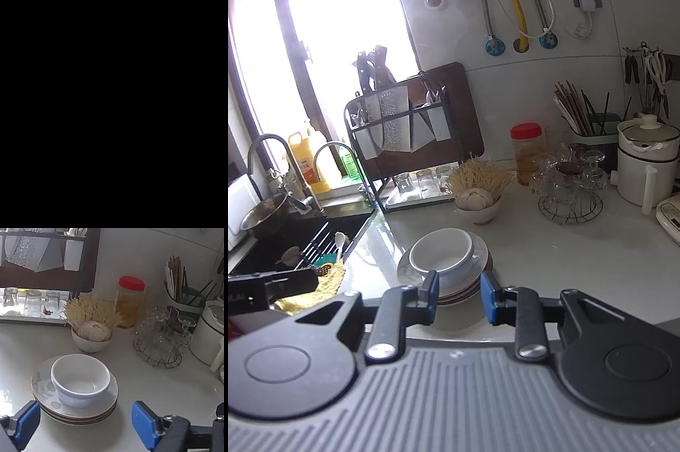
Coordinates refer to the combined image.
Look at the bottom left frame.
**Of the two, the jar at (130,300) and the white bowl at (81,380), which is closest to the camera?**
The white bowl is nearer the lens.

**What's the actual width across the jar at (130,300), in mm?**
105 mm wide.

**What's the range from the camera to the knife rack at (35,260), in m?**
Around 0.616 m.

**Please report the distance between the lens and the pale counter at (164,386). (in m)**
That's 0.611 m.

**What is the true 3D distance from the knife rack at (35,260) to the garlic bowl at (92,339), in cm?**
Close to 27.9 cm.

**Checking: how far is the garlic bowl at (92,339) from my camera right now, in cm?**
Roughly 60.8 cm.

